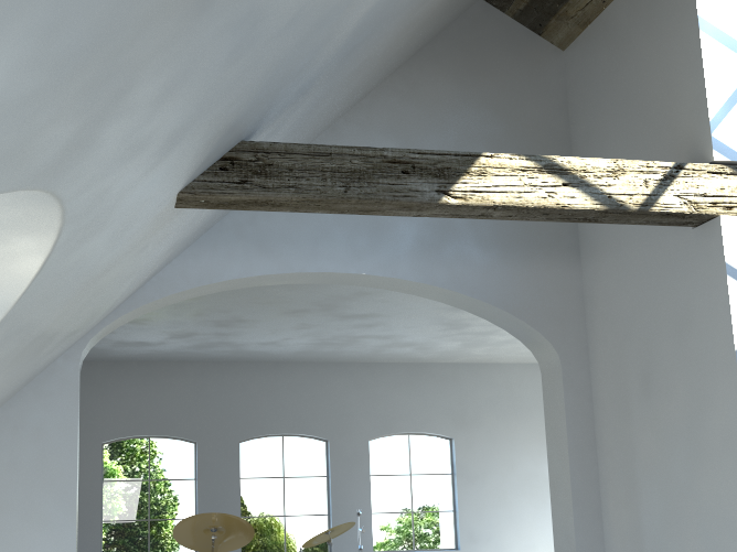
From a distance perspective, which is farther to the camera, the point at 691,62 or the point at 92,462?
the point at 92,462

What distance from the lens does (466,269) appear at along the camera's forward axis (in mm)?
5408

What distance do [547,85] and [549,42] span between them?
0.90 ft

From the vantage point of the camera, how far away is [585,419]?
5379mm

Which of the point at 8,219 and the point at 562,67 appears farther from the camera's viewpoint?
the point at 562,67

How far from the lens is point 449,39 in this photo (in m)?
5.73

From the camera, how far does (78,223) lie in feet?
9.94

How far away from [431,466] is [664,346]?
6080 millimetres

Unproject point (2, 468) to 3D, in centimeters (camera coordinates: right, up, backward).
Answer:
(-174, -92, -453)

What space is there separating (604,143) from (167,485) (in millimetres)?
6171

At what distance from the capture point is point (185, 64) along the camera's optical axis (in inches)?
102

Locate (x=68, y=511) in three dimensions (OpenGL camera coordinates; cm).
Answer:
(-143, -113, -456)

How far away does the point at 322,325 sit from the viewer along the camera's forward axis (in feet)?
27.5

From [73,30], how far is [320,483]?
871 centimetres

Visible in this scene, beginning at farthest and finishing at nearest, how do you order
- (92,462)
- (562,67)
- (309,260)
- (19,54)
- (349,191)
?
(92,462) → (562,67) → (309,260) → (349,191) → (19,54)

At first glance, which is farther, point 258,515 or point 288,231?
point 258,515

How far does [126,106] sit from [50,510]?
273 centimetres

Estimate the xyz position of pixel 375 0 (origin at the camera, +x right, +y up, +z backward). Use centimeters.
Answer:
(2, 103, -373)

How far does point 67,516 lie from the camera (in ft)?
14.9

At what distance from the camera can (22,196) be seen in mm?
2625

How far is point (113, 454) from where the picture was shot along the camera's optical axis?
9.70 metres

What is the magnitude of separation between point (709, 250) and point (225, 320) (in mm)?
4472

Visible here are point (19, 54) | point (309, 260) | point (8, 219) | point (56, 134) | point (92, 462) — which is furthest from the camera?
point (92, 462)
